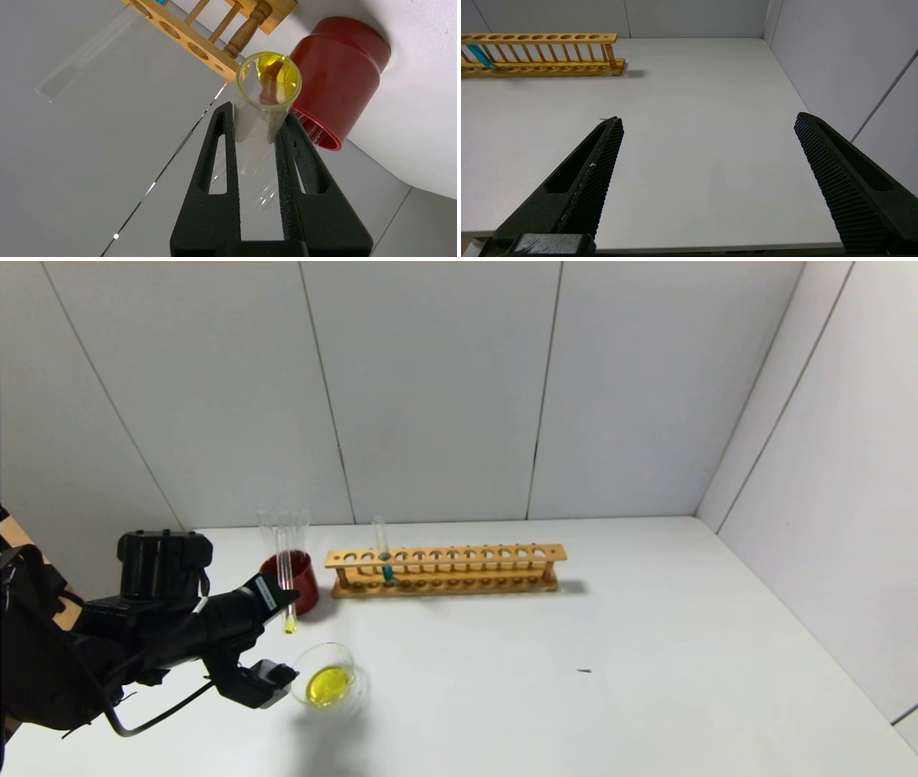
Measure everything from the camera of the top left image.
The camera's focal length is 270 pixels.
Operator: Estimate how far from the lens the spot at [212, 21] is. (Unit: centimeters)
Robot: That's 39 cm.
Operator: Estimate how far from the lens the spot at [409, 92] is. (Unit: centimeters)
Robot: That's 25 cm.
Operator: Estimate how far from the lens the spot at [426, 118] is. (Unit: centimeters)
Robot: That's 27 cm.
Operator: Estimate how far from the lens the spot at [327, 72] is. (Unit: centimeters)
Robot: That's 20 cm.
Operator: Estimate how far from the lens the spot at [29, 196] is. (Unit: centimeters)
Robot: That's 40 cm.
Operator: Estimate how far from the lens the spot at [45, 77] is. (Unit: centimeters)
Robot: That's 40 cm.
